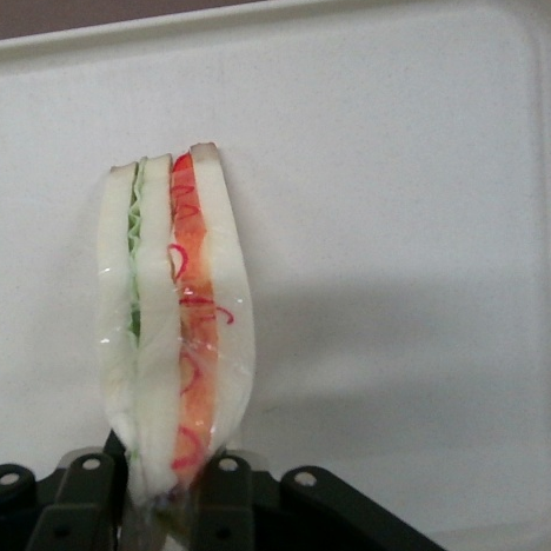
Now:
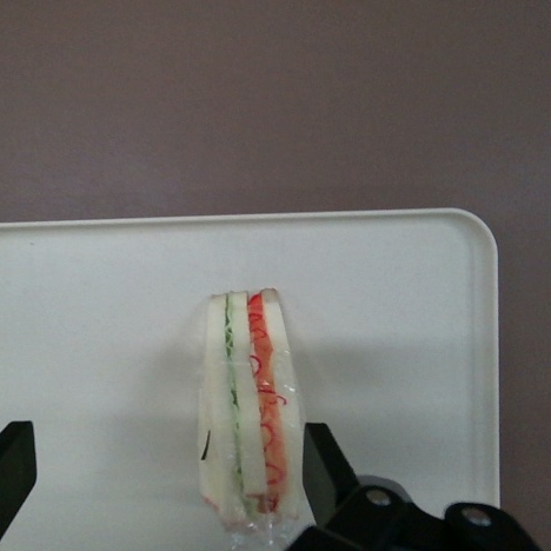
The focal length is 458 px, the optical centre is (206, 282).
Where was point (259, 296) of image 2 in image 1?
[188, 156]
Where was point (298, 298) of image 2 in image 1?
[254, 158]
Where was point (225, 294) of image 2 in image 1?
[134, 164]
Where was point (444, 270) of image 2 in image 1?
[492, 87]
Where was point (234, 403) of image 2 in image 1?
[139, 329]
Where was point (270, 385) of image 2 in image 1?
[203, 293]
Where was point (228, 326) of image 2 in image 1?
[135, 207]
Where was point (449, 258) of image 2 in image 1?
[499, 65]
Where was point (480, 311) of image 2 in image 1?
out of view
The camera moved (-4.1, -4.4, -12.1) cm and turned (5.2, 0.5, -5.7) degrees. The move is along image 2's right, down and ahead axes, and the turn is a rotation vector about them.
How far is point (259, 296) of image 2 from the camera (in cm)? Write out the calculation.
Same point in image 1: (188, 156)
Lens distortion: small
With the camera's turn undone = (188, 156) rotated by (-5.2, -0.5, 5.7) degrees = (195, 198)
Shift in y = 198 - 296 = -98 px
Pixels from centre = 198 - 282 = -84 px
Depth = (focal length · move down - pixels from centre · move ahead) / shift = (458 · (-4.4) - (-84) · (-12.1)) / (-98) = (-2015.2 - 1016.4) / (-98) = -3031.6 / (-98) = 30.9 cm
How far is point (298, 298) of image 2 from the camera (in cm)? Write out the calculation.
Same point in image 1: (254, 158)
Lens distortion: small
With the camera's turn undone = (254, 158) rotated by (-5.2, -0.5, 5.7) degrees = (259, 207)
Shift in y = 207 - 298 = -91 px
Pixels from centre = 207 - 282 = -75 px
Depth = (focal length · move down - pixels from centre · move ahead) / shift = (458 · (-4.4) - (-75) · (-12.1)) / (-91) = (-2015.2 - 907.5) / (-91) = -2922.7 / (-91) = 32.1 cm
